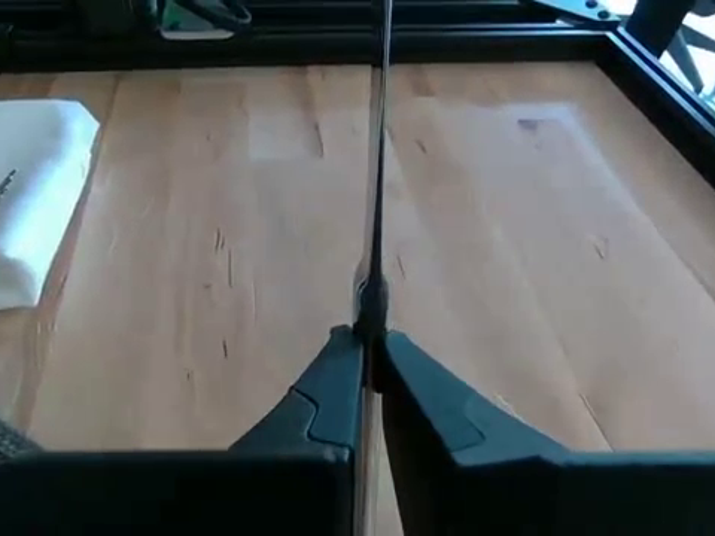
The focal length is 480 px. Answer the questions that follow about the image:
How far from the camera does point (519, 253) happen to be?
0.825 ft

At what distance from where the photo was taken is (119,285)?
213 mm

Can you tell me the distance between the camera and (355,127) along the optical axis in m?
0.309

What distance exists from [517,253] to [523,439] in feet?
0.657

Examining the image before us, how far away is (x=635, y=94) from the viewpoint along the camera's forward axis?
35.8 cm

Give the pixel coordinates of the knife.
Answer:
[371, 304]

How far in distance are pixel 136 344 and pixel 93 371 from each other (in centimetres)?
1.9

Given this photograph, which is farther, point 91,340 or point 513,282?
point 513,282

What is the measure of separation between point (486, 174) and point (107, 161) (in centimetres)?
21.9

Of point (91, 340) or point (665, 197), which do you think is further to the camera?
point (665, 197)

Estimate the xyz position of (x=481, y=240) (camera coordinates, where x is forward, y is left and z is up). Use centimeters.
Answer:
(25.5, -6.4, 1.4)

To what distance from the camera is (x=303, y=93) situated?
0.329 meters

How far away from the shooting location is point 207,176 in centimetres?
26.5

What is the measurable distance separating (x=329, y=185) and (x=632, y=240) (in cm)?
16.5

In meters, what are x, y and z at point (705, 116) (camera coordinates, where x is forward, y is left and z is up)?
(0.322, -0.221, 0.096)

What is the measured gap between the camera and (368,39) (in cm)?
35.5

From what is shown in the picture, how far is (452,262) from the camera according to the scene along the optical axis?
0.796 feet
